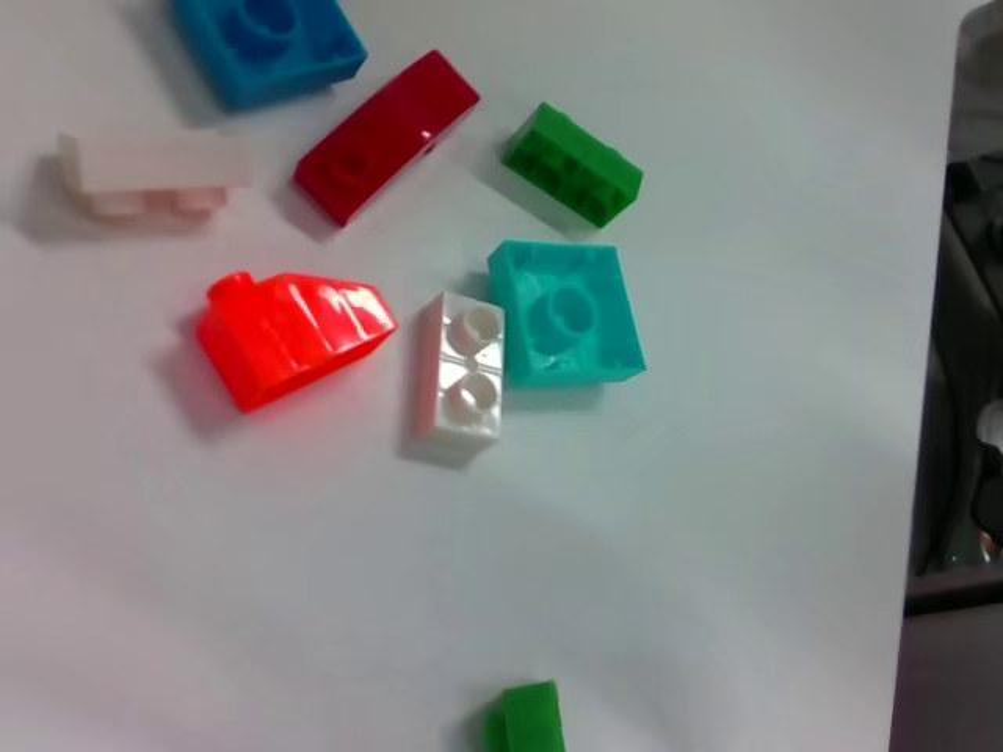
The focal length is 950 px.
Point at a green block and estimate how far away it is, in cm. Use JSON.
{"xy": [525, 723], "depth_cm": 18.5}
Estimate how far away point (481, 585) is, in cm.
19.6
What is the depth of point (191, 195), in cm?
18.2
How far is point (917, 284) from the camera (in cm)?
30.3
